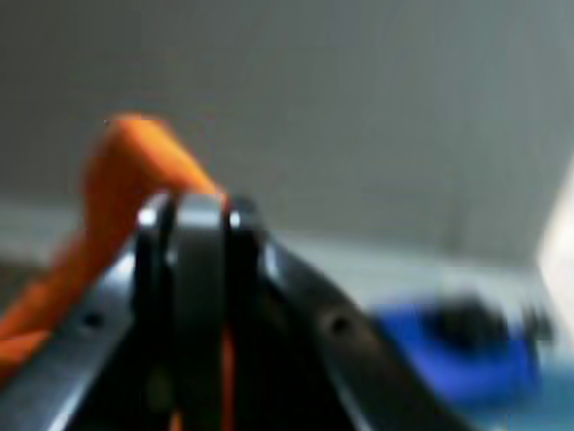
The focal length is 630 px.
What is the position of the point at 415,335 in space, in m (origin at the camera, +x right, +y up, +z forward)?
(0.104, -0.099, 0.531)

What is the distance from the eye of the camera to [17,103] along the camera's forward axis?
602mm

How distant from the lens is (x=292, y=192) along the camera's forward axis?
649 mm

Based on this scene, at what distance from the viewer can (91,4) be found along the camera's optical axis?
21.44 inches

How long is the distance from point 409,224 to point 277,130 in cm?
17.1

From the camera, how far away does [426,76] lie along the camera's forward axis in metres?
0.57

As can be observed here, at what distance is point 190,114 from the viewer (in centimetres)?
60.2

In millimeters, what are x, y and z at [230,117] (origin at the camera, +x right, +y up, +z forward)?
(-56, 93, 604)

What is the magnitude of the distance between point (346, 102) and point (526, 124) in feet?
0.53

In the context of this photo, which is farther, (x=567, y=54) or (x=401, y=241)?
(x=401, y=241)

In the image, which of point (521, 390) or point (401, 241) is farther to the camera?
point (401, 241)

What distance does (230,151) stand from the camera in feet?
2.05

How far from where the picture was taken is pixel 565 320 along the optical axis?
634 millimetres

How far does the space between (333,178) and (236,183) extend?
3.87 inches

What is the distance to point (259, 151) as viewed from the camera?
0.62 meters

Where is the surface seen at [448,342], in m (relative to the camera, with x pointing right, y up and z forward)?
(0.130, -0.104, 0.530)

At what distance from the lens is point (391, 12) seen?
0.54 metres

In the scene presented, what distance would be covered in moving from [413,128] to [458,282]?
0.570ft

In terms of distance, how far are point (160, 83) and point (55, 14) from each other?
11.1 centimetres

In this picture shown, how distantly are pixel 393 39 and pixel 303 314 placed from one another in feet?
1.65
